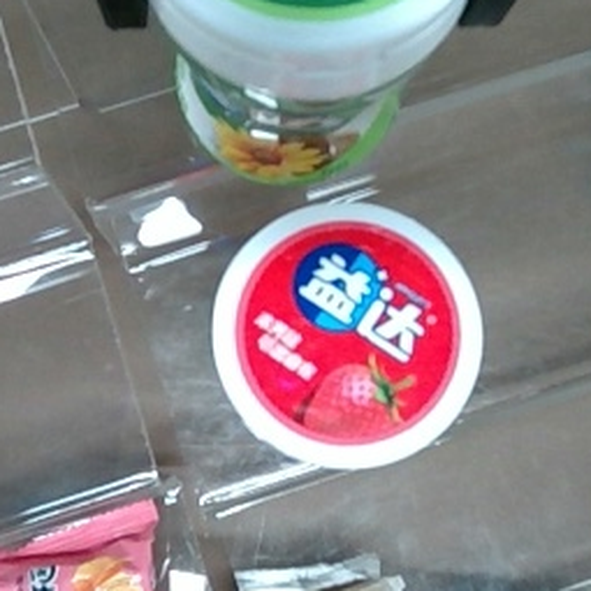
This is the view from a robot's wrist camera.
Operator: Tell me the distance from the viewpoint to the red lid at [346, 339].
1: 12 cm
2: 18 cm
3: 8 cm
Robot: 2
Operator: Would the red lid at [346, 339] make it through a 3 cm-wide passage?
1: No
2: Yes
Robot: 1
